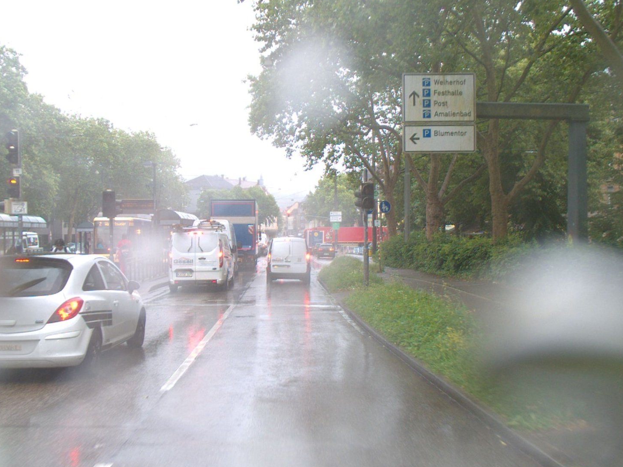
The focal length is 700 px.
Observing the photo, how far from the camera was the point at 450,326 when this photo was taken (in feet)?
35.5

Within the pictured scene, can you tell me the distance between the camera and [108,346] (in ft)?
27.9

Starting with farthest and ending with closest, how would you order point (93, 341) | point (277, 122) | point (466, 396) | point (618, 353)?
point (277, 122) > point (618, 353) > point (93, 341) > point (466, 396)

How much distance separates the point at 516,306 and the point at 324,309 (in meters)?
4.77

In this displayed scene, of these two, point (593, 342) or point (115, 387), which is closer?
point (115, 387)

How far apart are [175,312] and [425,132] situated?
399 inches

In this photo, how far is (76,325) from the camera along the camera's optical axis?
25.0 ft

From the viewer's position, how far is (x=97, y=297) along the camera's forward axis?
27.1 ft

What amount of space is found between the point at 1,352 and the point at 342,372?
4.15 meters

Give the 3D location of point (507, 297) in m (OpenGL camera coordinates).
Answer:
(5.00, -1.55, -17.89)

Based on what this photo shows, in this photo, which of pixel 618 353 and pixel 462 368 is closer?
pixel 462 368

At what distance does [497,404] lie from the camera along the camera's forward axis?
655cm

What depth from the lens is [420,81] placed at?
1753cm

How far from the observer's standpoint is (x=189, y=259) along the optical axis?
22621 mm

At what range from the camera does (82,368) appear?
24.9 feet

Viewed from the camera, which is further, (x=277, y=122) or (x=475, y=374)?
(x=277, y=122)

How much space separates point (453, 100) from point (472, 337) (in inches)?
351

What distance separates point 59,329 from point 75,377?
537 mm

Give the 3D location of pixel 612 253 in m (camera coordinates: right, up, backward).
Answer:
(6.39, -0.42, -14.94)

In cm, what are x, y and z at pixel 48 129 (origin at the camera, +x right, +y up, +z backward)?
(-2741, 1033, -7191)

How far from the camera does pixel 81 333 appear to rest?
762 centimetres

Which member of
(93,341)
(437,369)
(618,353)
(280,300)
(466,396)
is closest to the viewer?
(466,396)

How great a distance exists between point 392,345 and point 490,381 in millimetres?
3796
